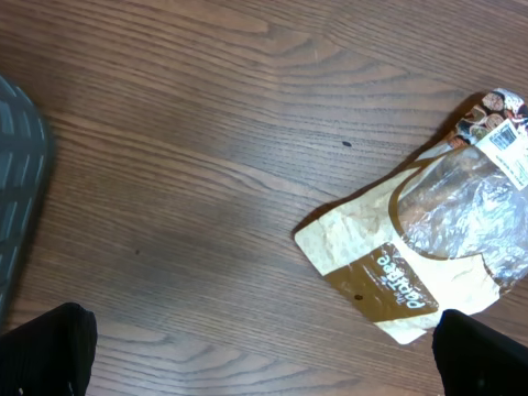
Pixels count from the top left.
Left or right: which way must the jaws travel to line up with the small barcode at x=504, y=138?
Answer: Right
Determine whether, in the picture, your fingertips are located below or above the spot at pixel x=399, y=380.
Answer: Above
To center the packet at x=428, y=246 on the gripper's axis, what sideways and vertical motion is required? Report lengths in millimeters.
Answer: Right 131 millimeters; down 84 millimeters
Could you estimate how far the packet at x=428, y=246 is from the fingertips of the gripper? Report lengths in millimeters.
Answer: 226 millimeters
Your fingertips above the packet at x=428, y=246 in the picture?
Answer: No
